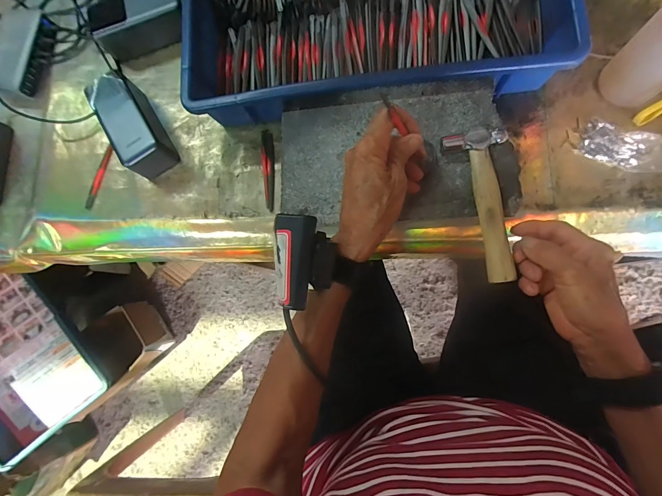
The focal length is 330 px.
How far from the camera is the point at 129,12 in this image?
0.426 metres

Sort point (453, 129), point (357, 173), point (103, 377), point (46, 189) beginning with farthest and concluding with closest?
point (103, 377)
point (46, 189)
point (453, 129)
point (357, 173)

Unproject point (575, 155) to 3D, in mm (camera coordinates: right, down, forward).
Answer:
(280, -106, 382)

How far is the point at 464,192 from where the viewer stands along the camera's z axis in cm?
33.8

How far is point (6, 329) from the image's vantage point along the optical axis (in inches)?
31.54

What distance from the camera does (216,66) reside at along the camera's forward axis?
426 millimetres

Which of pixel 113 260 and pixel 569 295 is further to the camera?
pixel 113 260

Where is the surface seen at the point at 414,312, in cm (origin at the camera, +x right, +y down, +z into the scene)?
(22.7, 17.5, 90.0)

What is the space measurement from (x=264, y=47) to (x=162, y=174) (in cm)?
20.9

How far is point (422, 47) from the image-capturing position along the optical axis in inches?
14.95

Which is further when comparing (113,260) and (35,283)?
(35,283)

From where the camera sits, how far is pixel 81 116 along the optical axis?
18.47 inches

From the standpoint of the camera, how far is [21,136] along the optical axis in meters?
0.498

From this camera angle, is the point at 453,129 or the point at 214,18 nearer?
the point at 453,129

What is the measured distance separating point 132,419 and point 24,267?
2.107 ft

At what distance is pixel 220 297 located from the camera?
0.970 metres

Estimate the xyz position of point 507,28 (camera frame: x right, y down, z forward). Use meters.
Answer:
(0.197, -0.244, 0.371)

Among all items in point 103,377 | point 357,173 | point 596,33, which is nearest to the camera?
point 357,173

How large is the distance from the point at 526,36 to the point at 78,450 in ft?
4.217

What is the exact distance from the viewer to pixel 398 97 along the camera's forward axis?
35.8 cm

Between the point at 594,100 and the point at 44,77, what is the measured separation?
736mm

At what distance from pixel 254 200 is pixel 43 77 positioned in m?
0.378

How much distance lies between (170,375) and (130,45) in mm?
829
